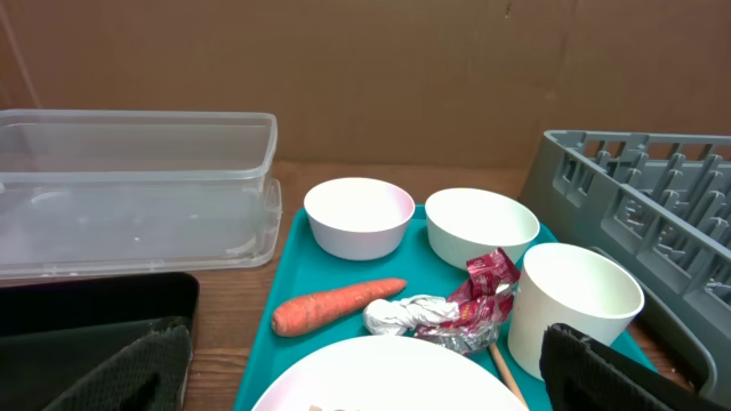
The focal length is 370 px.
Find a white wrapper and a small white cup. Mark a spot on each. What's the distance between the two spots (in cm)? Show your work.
White wrapper: at (392, 317), depth ≈ 29.0 cm
Small white cup: at (579, 291), depth ≈ 28.4 cm
Difference in the image plane ≈ 14.6 cm
Depth difference = 29.0 - 28.4 = 0.6 cm
Straight-line distance = √(difference in the image plane² + depth difference²) = √(14.6² + 0.6²) = 14.6 cm
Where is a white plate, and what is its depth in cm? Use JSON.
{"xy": [371, 372], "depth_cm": 26.3}
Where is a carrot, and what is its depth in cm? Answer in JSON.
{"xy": [315, 308], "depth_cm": 29.4}
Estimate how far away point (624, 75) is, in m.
0.58
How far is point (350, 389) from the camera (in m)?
0.25
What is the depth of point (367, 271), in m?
0.38
